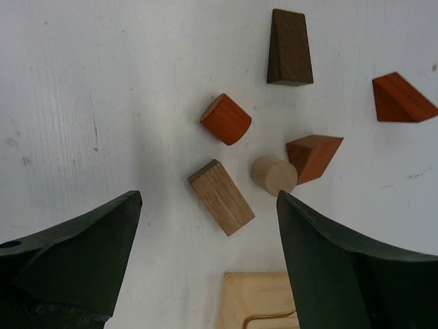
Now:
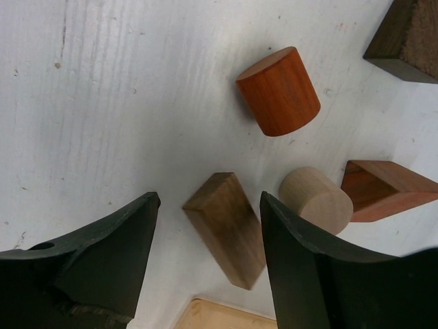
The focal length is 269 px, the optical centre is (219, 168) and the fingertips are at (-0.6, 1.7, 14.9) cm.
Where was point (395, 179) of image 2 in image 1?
[311, 143]
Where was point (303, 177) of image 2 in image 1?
[261, 162]
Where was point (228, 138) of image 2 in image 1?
[208, 156]
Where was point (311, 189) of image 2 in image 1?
[266, 166]
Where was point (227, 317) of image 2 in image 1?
[255, 280]
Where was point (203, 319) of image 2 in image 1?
[238, 286]
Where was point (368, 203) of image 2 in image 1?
[304, 163]
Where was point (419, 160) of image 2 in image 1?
[330, 127]
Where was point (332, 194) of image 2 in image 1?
[279, 164]
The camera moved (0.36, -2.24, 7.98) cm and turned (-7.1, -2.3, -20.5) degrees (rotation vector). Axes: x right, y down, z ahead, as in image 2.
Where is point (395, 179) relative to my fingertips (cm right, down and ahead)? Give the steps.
Match in image 1: (311, 143)
Lens distortion: small
Without the rotation = (311, 143) rotated by (7.1, 2.3, 20.5) degrees = (333, 146)
Parallax in x = 333 - 395 = -62 px
Pixels from centre = 333 - 219 = 114 px
Depth = (focal length * move right - pixels from centre * move ahead) / parallax = (269 * 0.36 - 114 * 7.98) / (-62) = (96.84 - 909.72) / (-62) = -812.88 / (-62) = 13.1 cm
Right of the camera = (x - centre x) * depth / focal length = (395 - 219) * 13.1 / 269 = 8.6 cm
Down from the camera = (y - centre y) * depth / focal length = (179 - 168) * 13.1 / 269 = 0.5 cm
Offset = (right, down, depth) - fingertips = (8.6, 0.5, 13.1) - (-0.6, 1.7, 14.9) = (9.2, -1.2, -1.8) cm
Between the fingers? no
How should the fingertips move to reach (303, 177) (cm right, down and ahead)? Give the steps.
Match in image 1: (261, 162)
Lens distortion: small
Without the rotation = (261, 162) rotated by (7.1, 2.3, 20.5) degrees = (278, 146)
Parallax in y = 146 - 177 = -31 px
Pixels from centre = 146 - 168 = -22 px
Depth = (focal length * move down - pixels from centre * move ahead) / parallax = (269 * (-2.24) - (-22) * 7.98) / (-31) = (-602.56 - (-175.56)) / (-31) = -427 / (-31) = 13.8 cm
Right of the camera = (x - centre x) * depth / focal length = (303 - 219) * 13.8 / 269 = 4.3 cm
Down from the camera = (y - centre y) * depth / focal length = (177 - 168) * 13.8 / 269 = 0.5 cm
Offset = (right, down, depth) - fingertips = (4.3, 0.5, 13.8) - (-0.6, 1.7, 14.9) = (4.9, -1.2, -1.1) cm
Between the fingers? maybe
